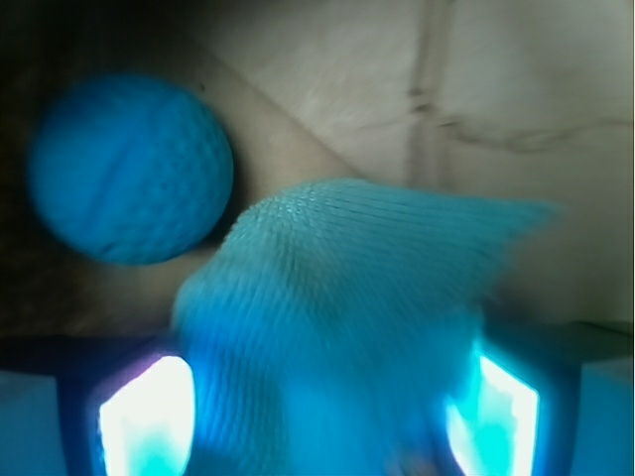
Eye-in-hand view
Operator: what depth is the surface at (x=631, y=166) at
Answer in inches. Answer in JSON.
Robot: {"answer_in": 2.2}
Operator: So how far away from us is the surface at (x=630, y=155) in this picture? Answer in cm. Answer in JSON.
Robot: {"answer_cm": 5.6}
